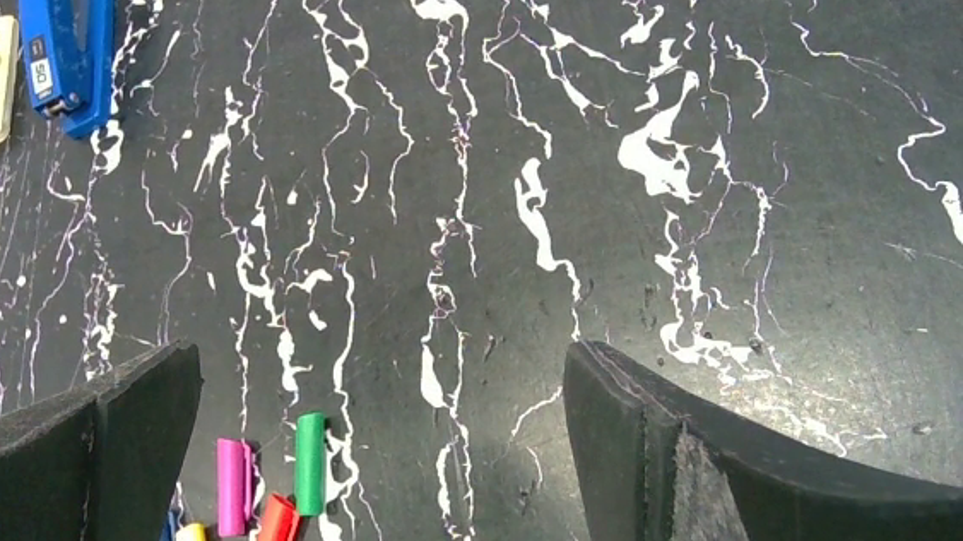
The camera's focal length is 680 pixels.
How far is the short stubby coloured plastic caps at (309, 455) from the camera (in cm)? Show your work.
True size ≈ 4.2 cm
Opposite edges: (308, 516), (311, 413)
Apparent size = √((311 - 308)² + (516 - 413)²) = 103 px
Depth = focal length × true size / apparent size = 680 × 4.2 / 103 = 27.7 cm
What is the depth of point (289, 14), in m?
0.38
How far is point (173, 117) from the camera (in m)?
0.39
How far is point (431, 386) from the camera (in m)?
0.28
